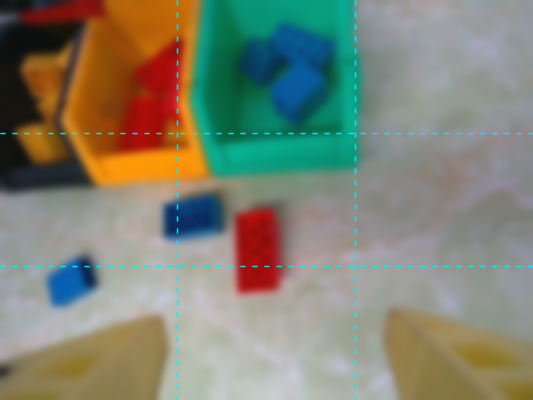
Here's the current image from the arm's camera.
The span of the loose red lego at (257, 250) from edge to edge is 35 mm.
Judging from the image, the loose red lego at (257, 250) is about 64 mm long.
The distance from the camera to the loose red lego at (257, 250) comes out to 259 mm.
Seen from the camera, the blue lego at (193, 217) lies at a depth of 283 mm.
